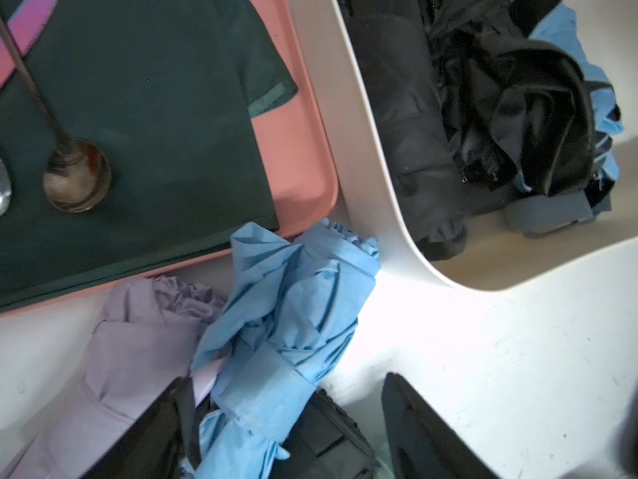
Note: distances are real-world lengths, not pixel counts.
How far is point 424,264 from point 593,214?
7.69 inches

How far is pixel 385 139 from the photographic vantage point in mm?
162

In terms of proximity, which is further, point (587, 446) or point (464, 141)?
point (587, 446)

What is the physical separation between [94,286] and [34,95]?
12.1 centimetres

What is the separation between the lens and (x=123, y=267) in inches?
6.25

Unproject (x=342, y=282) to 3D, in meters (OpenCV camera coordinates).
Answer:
(0.011, 0.021, 0.141)

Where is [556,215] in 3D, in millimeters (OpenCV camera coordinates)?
(175, -17, 222)

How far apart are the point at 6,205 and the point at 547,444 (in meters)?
0.42

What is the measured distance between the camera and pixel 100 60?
0.17 m

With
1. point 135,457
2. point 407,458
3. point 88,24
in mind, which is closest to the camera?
point 135,457

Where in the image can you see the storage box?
(359,166)

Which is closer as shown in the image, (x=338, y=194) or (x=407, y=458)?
(x=407, y=458)

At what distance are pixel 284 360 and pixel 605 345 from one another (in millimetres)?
303

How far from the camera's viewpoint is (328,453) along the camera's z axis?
149mm

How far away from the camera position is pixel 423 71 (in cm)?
16.3

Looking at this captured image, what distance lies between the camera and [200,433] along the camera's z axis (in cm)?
12.5

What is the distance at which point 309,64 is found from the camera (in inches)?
7.80

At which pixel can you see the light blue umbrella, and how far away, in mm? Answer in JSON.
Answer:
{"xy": [297, 299], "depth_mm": 134}

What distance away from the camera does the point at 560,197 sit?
220mm
